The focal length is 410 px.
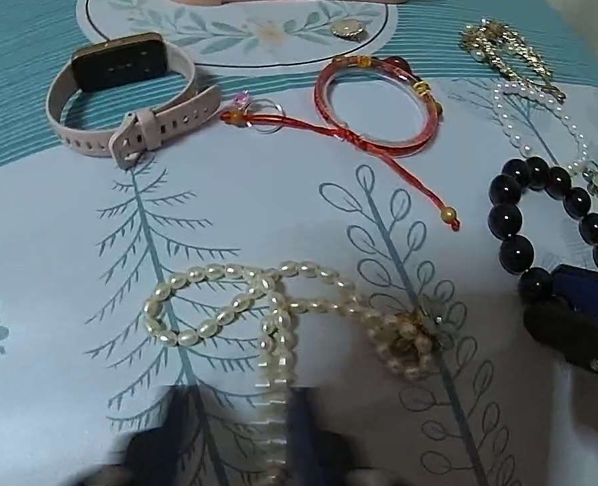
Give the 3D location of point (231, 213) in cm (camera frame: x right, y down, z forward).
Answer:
(-2.5, -1.1, 15.1)

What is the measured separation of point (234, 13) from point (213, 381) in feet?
0.65

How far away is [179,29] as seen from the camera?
19.8 centimetres

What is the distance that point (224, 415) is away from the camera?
0.12 metres

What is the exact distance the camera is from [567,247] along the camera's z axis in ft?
0.57

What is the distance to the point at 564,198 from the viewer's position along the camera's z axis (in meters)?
0.18

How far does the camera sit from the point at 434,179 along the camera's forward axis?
0.17 meters

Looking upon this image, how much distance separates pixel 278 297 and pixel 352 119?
0.302ft

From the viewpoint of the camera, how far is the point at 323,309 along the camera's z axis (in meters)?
0.14

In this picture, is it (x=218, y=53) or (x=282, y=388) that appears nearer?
(x=282, y=388)

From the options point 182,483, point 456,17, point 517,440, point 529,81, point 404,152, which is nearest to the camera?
point 182,483

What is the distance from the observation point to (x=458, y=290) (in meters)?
0.15

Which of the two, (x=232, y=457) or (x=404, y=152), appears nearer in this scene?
(x=232, y=457)

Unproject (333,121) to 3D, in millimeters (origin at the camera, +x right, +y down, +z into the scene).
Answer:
(16, -53, 175)

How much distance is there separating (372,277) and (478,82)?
0.15 m

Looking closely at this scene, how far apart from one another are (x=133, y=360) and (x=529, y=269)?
6.15 inches

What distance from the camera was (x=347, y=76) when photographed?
0.20 metres

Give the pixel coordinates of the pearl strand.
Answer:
(275, 339)
